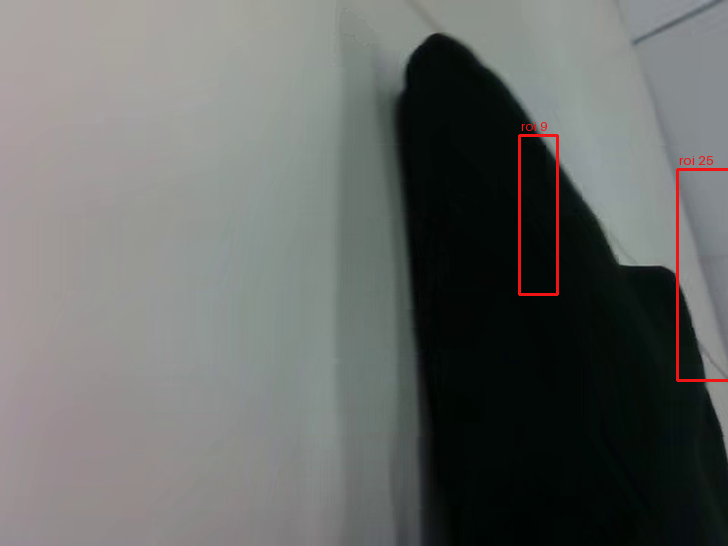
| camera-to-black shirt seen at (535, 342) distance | 8 inches. |
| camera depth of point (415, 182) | 10 inches. |
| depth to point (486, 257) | 9 inches. |
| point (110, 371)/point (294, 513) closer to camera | Point (110, 371). |
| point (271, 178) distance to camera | 8 inches. |
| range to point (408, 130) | 11 inches. |
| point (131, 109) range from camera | 6 inches. |
